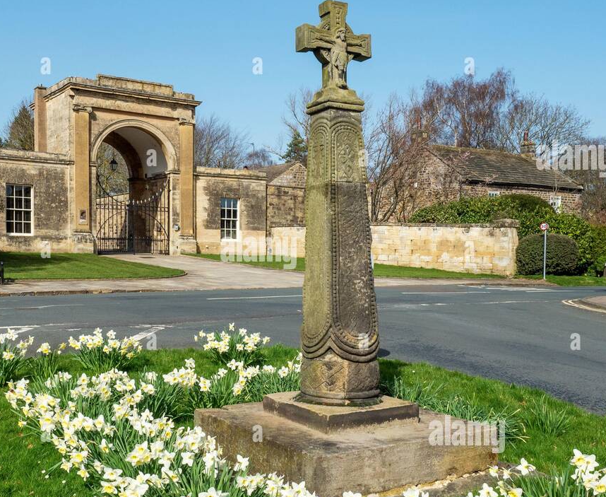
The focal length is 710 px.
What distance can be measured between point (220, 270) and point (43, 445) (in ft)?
80.5

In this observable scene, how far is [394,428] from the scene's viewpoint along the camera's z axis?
4.75 m

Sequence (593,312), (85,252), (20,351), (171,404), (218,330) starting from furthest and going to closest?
(85,252)
(593,312)
(218,330)
(20,351)
(171,404)

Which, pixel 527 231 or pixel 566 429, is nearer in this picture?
pixel 566 429

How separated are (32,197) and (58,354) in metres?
26.4

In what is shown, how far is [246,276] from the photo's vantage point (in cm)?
2743

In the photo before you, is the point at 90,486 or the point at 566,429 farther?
the point at 566,429

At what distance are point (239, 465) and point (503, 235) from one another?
1169 inches

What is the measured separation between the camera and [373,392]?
4.91 metres

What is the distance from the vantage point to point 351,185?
4.95 m

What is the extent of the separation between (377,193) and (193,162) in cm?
1131

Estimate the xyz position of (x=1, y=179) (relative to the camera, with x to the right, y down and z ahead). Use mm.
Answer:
(-13397, -3051, 30719)

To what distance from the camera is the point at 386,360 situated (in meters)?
8.41

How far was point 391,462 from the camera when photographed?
4350 mm

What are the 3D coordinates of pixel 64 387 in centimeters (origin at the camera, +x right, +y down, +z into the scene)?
(-199, 116, 574)

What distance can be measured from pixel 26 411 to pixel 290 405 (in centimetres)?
208

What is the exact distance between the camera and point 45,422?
478cm

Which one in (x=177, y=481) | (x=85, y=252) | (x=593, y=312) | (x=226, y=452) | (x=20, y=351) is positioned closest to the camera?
(x=177, y=481)

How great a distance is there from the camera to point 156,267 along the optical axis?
91.9ft

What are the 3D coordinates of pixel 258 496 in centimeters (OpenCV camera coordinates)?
(-25, 138, 387)

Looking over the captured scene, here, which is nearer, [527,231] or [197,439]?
[197,439]

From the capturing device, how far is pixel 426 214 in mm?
37396

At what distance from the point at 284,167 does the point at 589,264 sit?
20.8 metres
